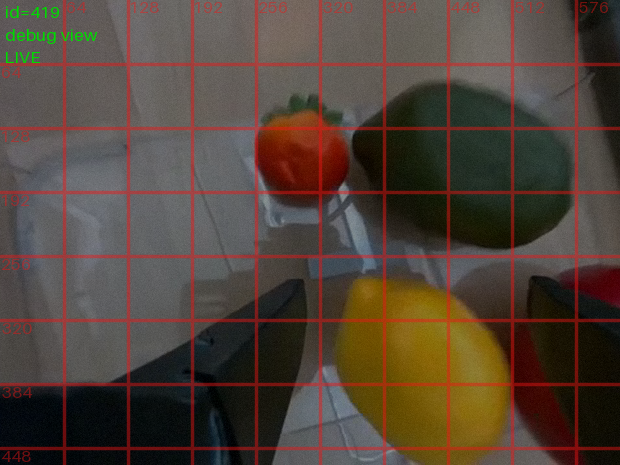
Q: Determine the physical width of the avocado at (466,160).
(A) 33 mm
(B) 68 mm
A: B
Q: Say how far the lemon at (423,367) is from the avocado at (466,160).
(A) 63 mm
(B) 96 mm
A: A
